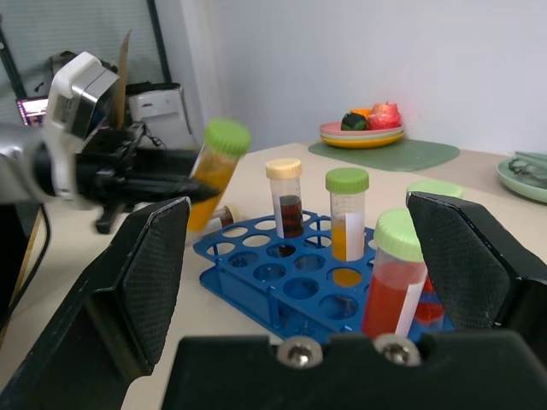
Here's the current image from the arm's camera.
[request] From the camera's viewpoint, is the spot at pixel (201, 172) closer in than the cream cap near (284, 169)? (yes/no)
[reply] yes
